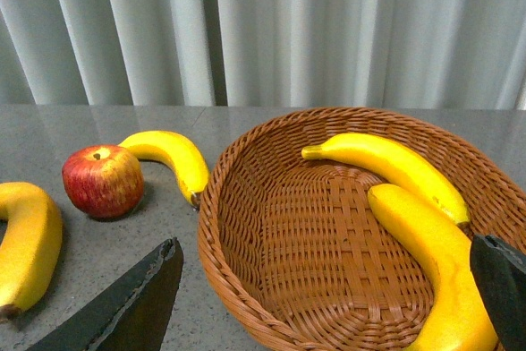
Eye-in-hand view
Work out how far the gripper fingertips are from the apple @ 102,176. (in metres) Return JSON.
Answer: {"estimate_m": 0.29}
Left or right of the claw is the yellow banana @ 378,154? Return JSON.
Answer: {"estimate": "right"}
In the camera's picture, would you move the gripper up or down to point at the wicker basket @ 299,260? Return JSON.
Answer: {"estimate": "down"}
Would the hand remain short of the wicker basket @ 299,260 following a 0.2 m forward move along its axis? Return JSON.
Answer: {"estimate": false}
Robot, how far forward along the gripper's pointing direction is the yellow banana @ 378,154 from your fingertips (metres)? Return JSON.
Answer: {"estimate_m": 0.27}
